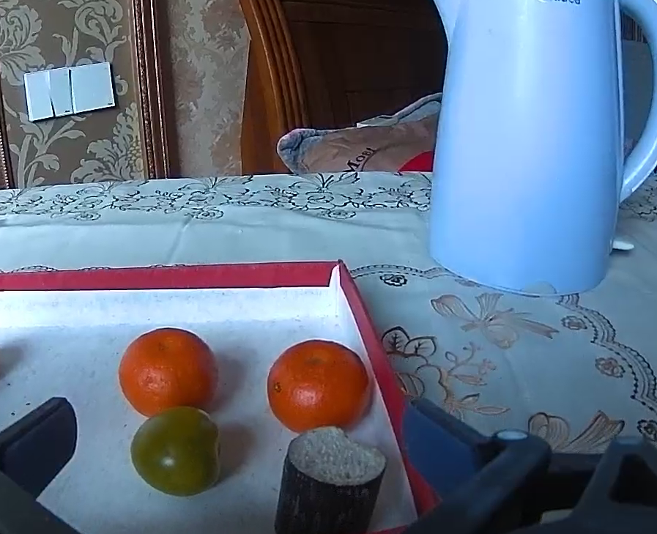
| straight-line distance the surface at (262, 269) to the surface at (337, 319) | 50 mm. |
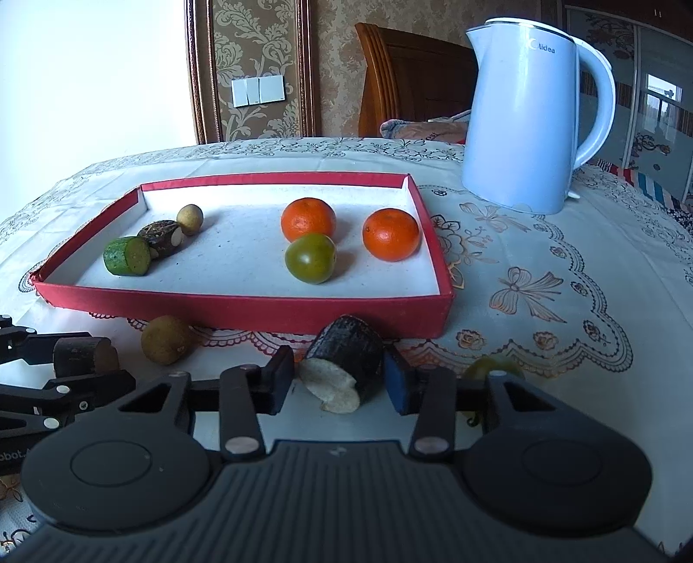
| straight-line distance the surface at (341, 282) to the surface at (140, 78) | 934 mm. |
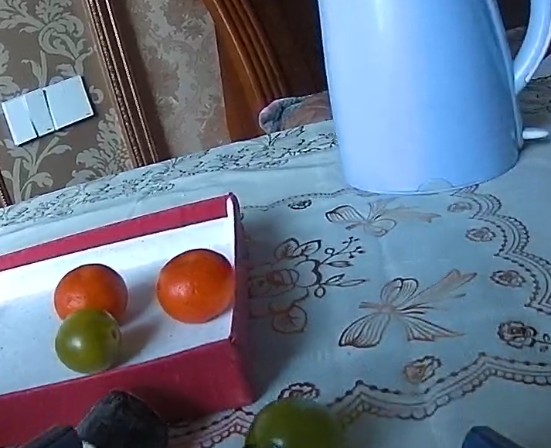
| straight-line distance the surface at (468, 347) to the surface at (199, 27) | 1236 mm. |
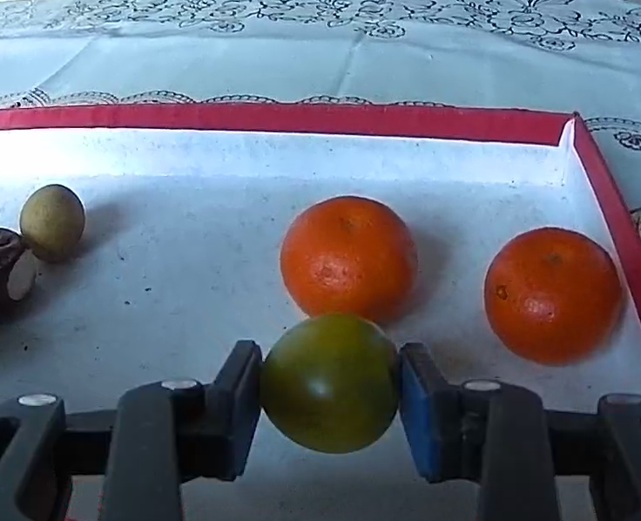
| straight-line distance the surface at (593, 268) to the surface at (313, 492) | 102 mm. |
